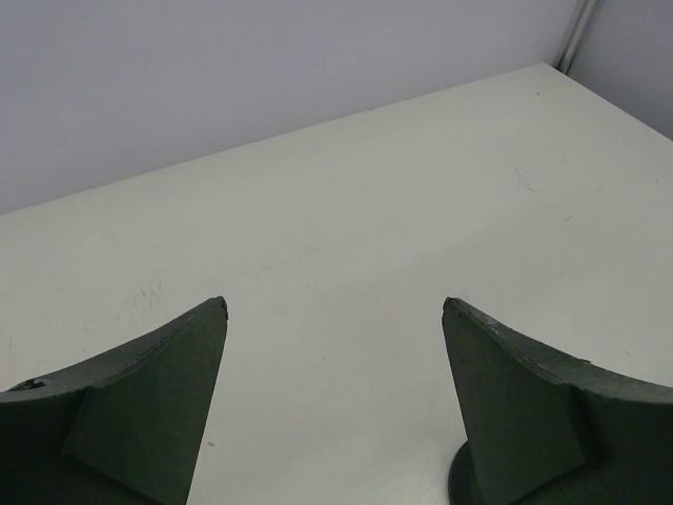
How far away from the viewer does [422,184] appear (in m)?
0.60

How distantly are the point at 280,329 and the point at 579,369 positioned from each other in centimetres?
39.7

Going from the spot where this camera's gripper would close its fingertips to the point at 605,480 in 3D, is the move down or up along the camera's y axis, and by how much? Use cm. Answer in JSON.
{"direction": "down", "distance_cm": 1.7}

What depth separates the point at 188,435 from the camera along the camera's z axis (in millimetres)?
112

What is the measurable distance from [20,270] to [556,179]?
2.434 feet

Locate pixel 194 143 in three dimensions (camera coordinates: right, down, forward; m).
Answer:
(-0.218, -0.174, 0.619)

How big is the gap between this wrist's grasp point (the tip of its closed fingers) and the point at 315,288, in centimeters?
34.3

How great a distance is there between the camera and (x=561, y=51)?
32.49 inches

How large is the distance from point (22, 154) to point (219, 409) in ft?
1.38

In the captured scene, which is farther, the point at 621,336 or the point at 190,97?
the point at 190,97

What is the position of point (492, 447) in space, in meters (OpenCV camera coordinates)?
(0.038, 0.047, 0.102)

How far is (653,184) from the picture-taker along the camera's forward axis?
1.969 feet

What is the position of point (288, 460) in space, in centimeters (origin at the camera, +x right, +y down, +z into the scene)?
(-4.6, 18.3, 37.5)

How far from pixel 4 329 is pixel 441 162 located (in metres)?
0.60

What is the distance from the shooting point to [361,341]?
1.474 feet

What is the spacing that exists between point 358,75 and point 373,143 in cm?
11.2

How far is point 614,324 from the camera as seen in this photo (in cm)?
45.8

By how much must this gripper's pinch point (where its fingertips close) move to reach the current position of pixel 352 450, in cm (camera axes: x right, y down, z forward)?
(1.4, 16.0, 23.0)

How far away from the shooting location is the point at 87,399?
0.07m

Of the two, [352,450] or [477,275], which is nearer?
[352,450]

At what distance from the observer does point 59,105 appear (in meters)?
0.50

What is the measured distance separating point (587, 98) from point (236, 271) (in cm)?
69.8

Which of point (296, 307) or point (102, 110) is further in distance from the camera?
point (102, 110)

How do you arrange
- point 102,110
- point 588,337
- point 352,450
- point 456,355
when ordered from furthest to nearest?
point 102,110, point 588,337, point 352,450, point 456,355

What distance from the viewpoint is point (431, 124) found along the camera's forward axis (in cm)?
69.5

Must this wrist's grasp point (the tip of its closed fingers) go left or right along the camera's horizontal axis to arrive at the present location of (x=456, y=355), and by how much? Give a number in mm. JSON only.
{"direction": "right", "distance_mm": 39}

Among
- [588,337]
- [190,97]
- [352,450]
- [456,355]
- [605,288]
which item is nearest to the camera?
[456,355]
